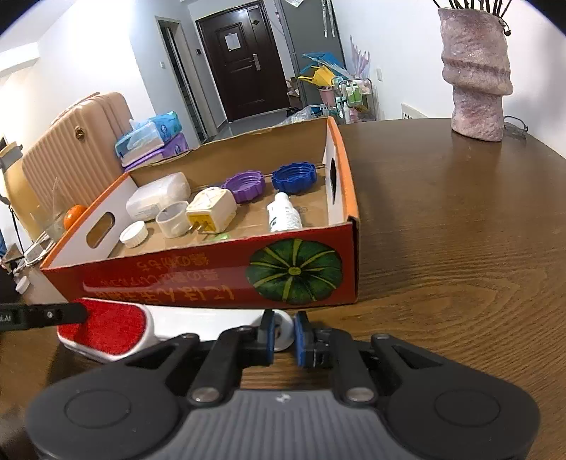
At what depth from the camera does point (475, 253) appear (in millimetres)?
178

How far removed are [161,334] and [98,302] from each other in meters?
0.09

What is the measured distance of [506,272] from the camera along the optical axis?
0.509 feet

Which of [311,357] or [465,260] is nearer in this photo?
[311,357]

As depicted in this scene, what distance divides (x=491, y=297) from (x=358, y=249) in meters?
0.12

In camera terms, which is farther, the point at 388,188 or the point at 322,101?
the point at 322,101

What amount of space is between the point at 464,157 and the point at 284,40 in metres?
4.36

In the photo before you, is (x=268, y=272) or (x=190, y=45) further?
(x=190, y=45)

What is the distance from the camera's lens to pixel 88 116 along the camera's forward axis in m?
0.33

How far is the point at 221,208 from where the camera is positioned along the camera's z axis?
0.27 m

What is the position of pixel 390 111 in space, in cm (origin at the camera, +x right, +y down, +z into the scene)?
(64.3, -88.5, 135.0)

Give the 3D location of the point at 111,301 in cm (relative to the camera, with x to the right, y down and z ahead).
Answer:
(-15.6, 4.1, 19.6)

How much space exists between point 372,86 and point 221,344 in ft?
6.53

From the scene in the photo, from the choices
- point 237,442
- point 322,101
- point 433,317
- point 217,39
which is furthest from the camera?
point 217,39

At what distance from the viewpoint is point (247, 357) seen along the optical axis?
0.09m

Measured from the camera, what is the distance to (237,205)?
30.9 centimetres

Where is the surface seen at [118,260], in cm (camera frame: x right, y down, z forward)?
(-12.3, 0.4, 16.7)

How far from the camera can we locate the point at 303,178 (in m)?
0.28

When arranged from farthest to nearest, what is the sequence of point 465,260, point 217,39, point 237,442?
point 217,39 → point 465,260 → point 237,442

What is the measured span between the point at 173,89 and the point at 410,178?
3.32 metres

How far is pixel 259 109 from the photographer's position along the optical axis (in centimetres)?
401.5

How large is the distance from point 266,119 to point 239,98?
70.9 cm

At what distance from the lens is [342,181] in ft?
0.54
